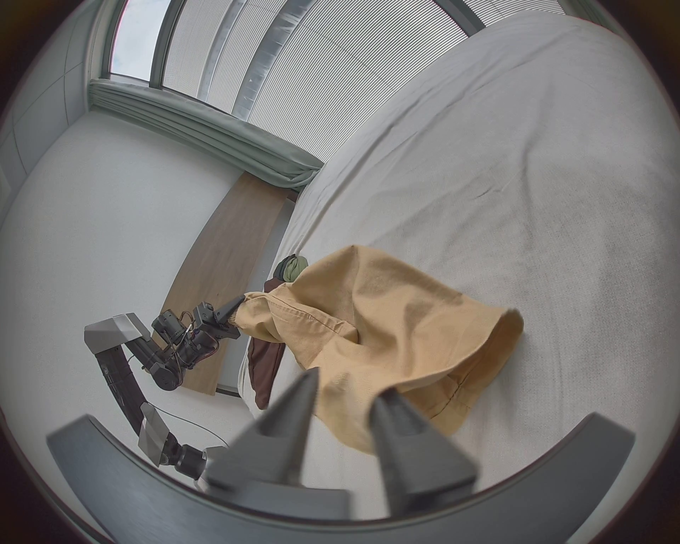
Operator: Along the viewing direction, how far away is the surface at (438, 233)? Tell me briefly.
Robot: Roughly 0.224 m.
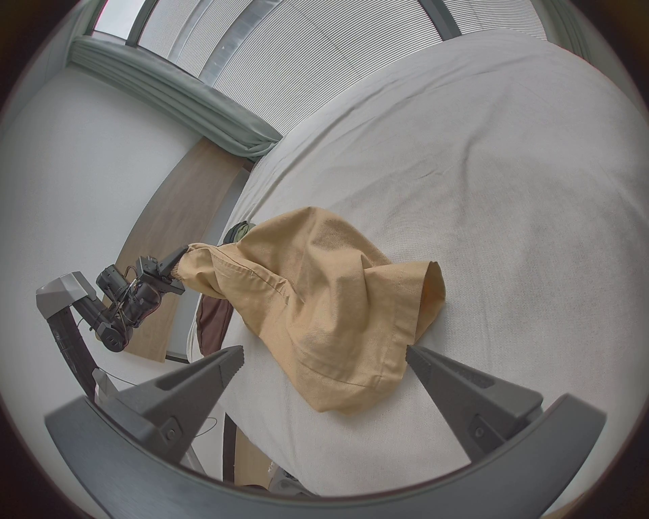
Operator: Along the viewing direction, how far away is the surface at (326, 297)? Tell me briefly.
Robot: Roughly 0.153 m.
